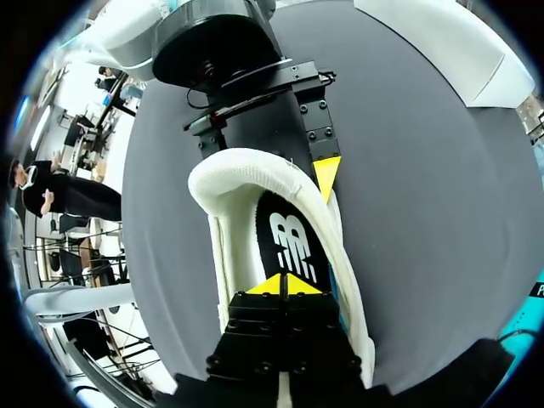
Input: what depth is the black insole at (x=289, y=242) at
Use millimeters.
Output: around 114 mm
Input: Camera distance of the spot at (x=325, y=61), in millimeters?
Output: around 186 mm
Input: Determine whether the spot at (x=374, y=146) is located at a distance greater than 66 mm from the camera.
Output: yes
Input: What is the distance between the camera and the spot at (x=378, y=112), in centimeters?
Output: around 16.1 cm
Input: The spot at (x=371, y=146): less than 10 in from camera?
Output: yes
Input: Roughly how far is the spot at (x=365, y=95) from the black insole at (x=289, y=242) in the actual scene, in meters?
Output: around 0.191 m
